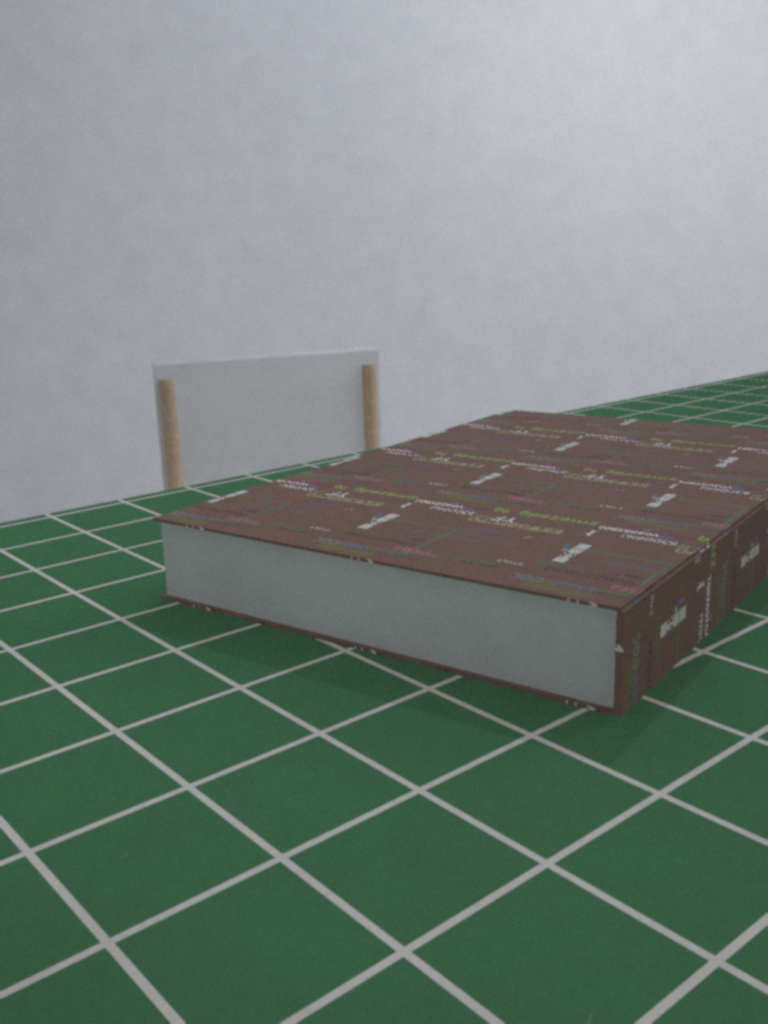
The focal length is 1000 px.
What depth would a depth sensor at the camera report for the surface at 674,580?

About 0.269 m

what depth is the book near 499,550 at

About 0.290 m

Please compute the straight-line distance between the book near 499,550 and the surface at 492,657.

About 0.035 m

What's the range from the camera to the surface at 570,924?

About 0.175 m

